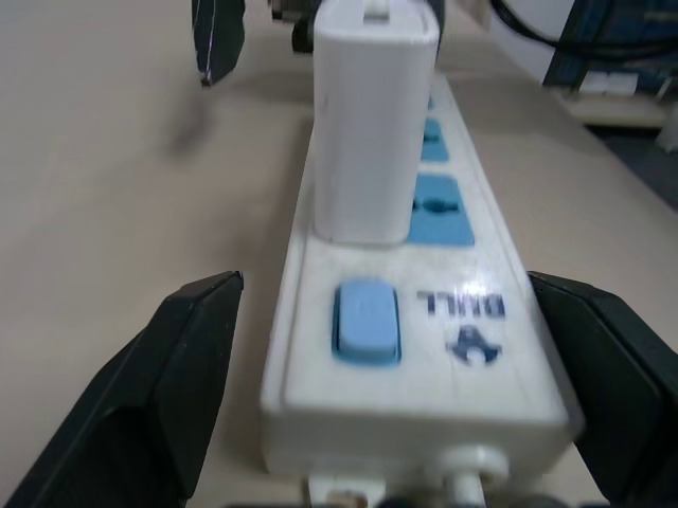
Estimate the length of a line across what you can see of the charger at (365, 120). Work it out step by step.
Physical size ≈ 2.3 cm
Edges: (315, 119), (424, 123)
Apparent size = sqrt((424 - 315)^2 + (123 - 119)^2) = 109 px
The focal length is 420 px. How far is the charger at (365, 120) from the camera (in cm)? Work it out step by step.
Distance = focal length * physical size / apparent size = 420 * 2.3 / 109 = 8.9 cm
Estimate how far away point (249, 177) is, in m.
0.18
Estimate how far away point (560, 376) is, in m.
0.08
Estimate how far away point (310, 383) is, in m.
0.08
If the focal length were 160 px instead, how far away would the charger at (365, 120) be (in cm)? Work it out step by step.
Distance = focal length * physical size / apparent size = 160 * 2.3 / 109 = 3.4 cm
